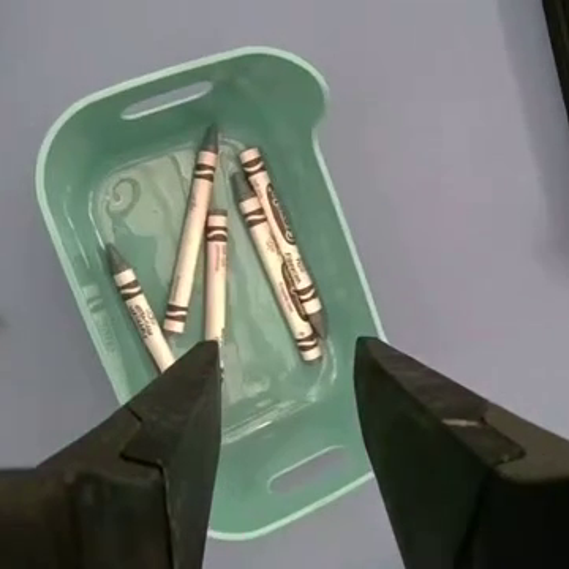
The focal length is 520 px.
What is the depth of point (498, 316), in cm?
26.8
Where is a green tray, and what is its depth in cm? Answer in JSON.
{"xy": [117, 155], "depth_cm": 21.4}
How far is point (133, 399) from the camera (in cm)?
7.9
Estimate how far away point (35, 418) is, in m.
0.21
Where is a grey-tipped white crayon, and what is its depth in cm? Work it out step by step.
Pixel: (255, 215)
Endpoints: (235, 173), (314, 359)
Size in pixels = √((314 − 235)² + (359 − 173)²) = 202 px
Physical size ≈ 9.1 cm
Depth = focal length × physical size ÷ size in pixels = 520 × 9.1 ÷ 202 = 23.4 cm
